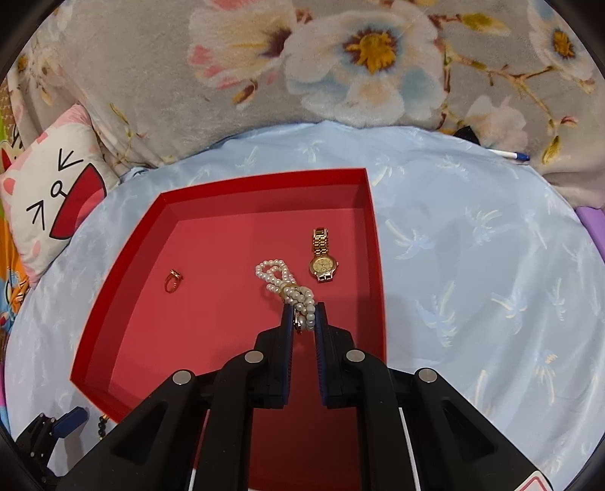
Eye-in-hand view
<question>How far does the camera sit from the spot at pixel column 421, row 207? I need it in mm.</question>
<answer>around 215mm</answer>
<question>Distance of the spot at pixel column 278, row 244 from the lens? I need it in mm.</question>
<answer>around 222mm</answer>
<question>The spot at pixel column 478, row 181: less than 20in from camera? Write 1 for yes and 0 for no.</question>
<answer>1</answer>
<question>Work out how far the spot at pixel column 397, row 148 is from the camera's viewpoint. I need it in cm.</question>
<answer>around 26.6cm</answer>
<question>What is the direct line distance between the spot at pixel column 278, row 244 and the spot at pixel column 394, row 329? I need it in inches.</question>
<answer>around 5.1in</answer>
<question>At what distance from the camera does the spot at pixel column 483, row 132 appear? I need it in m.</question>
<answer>around 0.248m</answer>
